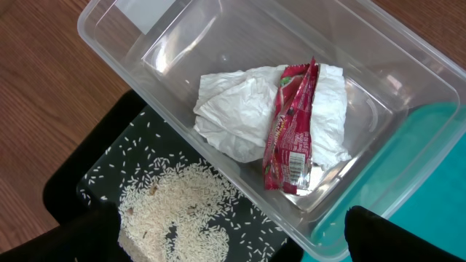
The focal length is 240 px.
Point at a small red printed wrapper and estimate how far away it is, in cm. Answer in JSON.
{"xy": [292, 131], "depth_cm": 23.9}
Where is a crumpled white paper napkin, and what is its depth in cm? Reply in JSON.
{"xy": [233, 109], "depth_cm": 23.8}
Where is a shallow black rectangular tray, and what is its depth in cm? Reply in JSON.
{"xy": [87, 160], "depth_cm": 30.2}
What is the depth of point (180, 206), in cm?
29.5
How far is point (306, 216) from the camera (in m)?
0.28
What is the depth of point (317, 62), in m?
0.29
